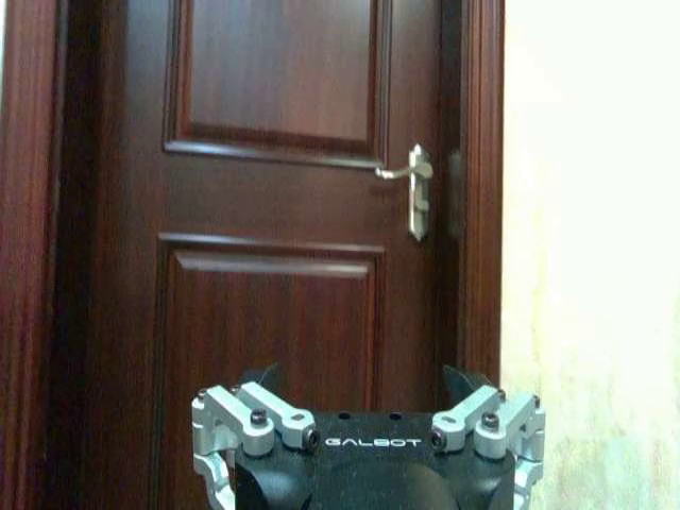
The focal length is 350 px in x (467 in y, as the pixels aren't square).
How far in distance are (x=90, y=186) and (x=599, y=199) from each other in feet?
3.317

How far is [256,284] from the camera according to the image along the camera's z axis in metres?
0.720

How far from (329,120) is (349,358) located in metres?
0.385

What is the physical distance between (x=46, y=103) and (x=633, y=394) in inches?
45.77

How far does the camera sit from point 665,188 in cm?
72.3

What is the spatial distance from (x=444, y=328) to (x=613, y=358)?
33.8 cm

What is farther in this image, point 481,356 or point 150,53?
point 150,53

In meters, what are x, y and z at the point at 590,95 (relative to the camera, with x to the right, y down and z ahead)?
(0.506, -0.256, 0.711)

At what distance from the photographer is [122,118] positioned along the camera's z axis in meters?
0.694

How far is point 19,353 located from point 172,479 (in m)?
0.311

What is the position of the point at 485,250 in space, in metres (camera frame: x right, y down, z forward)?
(0.264, -0.014, 0.653)

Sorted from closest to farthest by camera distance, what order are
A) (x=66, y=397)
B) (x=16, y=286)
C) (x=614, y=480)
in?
(x=16, y=286), (x=66, y=397), (x=614, y=480)

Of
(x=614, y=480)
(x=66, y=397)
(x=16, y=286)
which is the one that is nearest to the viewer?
(x=16, y=286)

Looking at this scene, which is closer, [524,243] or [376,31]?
[524,243]

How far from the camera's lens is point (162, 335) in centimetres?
69.2

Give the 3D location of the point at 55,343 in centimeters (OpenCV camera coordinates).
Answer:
(-49.5, 10.7, 59.2)

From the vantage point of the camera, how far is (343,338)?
73.9 centimetres

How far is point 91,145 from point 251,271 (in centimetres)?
34.8

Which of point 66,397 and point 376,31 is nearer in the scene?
point 66,397

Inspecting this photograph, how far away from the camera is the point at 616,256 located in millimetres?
706

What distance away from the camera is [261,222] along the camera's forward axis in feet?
2.373

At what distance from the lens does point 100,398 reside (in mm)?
673

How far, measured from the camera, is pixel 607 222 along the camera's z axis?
2.316 ft
